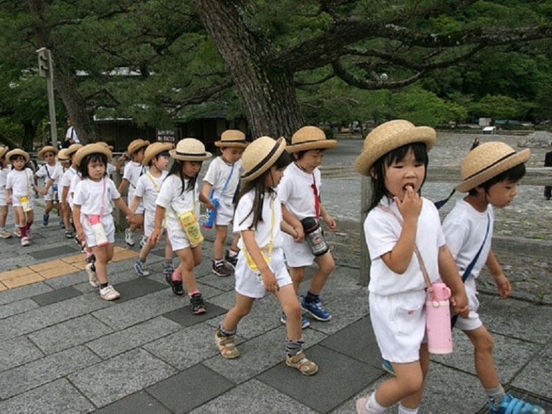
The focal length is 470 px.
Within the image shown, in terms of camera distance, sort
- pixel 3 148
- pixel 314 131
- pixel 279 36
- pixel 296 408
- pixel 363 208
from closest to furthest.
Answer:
pixel 296 408 < pixel 314 131 < pixel 363 208 < pixel 279 36 < pixel 3 148

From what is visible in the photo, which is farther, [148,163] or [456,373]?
[148,163]

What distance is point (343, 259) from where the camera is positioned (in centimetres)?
564

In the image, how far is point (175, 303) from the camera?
173 inches

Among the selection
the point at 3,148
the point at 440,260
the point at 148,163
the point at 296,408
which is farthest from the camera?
the point at 3,148

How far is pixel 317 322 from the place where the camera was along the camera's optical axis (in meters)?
3.78

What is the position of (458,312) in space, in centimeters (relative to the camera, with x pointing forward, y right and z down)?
(220, 86, 50)

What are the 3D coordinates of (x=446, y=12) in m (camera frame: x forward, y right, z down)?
(4.61, 1.69, -1.93)

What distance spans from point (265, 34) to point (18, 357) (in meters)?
4.08

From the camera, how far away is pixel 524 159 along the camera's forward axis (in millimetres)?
2268

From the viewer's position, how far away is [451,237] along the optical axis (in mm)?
2334

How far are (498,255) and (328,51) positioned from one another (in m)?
3.10

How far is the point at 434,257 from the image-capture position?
82.4 inches

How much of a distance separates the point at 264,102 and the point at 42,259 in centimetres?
376

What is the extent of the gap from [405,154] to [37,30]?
32.4 ft

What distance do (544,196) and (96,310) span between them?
11.2 metres

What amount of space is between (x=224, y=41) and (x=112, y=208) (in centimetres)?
228

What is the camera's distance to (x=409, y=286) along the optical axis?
206 centimetres

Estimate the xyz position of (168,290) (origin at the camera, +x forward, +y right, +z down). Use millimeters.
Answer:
(4820, -1119, 861)

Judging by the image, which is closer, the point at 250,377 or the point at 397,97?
the point at 250,377

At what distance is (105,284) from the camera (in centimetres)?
461

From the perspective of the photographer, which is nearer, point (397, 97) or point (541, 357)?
point (541, 357)

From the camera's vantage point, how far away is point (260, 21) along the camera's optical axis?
496cm
